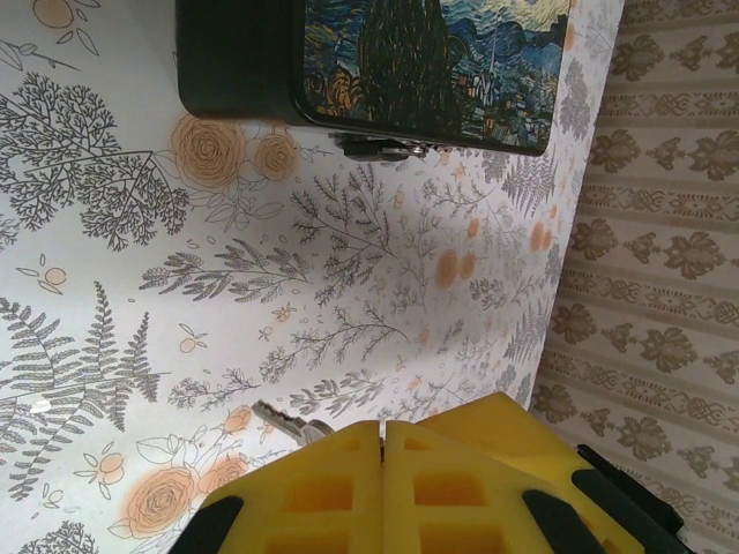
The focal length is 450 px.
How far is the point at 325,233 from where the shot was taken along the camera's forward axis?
0.986 feet

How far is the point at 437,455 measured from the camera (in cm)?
7.4

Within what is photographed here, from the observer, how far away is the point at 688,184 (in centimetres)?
64.2

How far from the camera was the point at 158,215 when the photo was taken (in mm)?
214

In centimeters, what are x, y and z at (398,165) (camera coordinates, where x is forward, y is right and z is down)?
(34.2, 1.9, -8.5)

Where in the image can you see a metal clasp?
(387,143)

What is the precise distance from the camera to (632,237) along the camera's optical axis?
0.69 meters

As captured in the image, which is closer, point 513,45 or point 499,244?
point 513,45

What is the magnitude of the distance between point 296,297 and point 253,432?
9.2 cm

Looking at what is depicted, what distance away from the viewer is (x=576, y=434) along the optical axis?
0.73 metres

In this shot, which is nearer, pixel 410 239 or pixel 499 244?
pixel 410 239

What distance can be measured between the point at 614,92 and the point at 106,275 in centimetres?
77.0

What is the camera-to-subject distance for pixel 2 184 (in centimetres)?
16.8

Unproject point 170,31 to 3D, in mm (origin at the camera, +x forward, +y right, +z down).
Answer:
(200, -91, -111)

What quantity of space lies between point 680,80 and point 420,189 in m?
0.54

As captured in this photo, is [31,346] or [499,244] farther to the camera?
[499,244]

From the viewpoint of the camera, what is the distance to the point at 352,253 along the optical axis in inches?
12.79

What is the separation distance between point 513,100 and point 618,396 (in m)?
0.59
